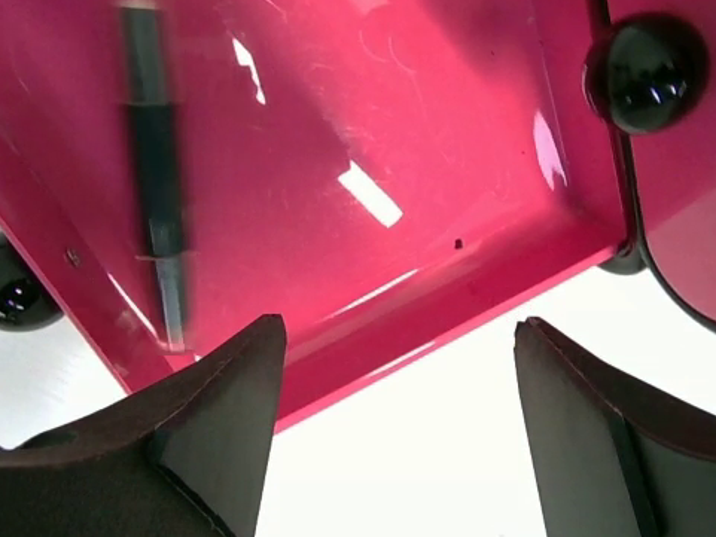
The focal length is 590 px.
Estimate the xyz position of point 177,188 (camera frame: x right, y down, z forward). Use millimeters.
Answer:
(-58, -26, 195)

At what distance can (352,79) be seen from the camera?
19.9cm

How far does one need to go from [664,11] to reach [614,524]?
12.3cm

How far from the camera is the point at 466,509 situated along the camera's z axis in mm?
317

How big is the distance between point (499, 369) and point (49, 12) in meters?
0.229

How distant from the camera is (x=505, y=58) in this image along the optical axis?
20.9 cm

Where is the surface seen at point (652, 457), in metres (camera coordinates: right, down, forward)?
(0.034, 0.022, 0.066)

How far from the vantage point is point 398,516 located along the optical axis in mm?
301

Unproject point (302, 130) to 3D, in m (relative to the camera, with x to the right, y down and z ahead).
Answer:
(-0.019, -0.047, 0.201)

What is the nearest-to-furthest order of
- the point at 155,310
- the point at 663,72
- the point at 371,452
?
the point at 663,72
the point at 155,310
the point at 371,452

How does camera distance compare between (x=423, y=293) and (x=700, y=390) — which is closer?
(x=423, y=293)

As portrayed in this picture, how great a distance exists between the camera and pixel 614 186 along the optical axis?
205mm

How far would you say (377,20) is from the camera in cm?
19.3

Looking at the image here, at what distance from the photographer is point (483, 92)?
0.213 meters

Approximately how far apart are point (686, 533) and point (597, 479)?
0.092ft

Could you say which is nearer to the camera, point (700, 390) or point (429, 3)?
point (429, 3)

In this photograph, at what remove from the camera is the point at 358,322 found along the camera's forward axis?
0.764 ft

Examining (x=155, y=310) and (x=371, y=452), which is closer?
(x=155, y=310)

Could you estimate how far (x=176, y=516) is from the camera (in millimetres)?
84

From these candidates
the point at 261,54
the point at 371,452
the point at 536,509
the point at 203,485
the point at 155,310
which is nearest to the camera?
the point at 203,485

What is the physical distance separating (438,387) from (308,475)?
7.1cm

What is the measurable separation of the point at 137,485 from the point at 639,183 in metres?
0.169

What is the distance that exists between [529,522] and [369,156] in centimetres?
24.9
